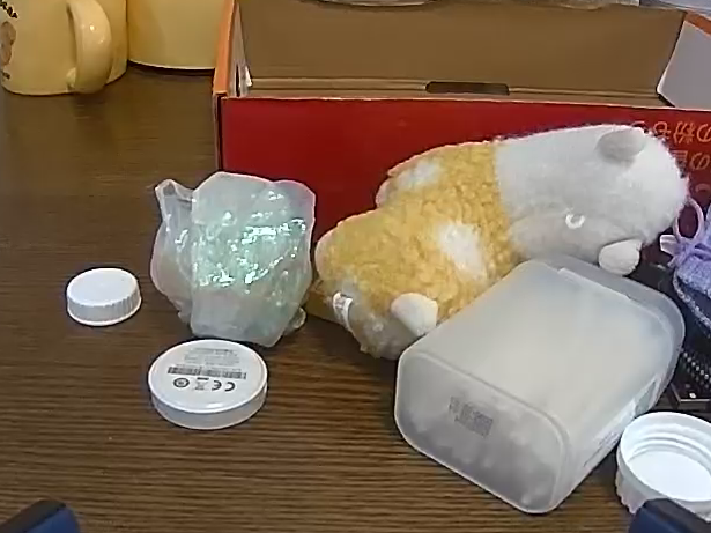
1. If columns are counted from the image's right edge, is the round white disc at pixel x=208, y=380's column number minus the plush hamster at pixel x=501, y=222's positive or negative?
[A] negative
[B] positive
B
2. If you sort the plush hamster at pixel x=501, y=222 and the round white disc at pixel x=208, y=380 by negative x ascending, which is at index 0, the round white disc at pixel x=208, y=380 or the plush hamster at pixel x=501, y=222?
[A] the plush hamster
[B] the round white disc
A
3. If the robot turns its camera a little to the left, does the frosted plastic container at pixel x=535, y=384 move toward the middle of the view?
[A] no
[B] yes
A
4. If the frosted plastic container at pixel x=535, y=384 were shoved to the left across the picture, would it head toward the middle or the edge?
[A] the edge
[B] the middle
B
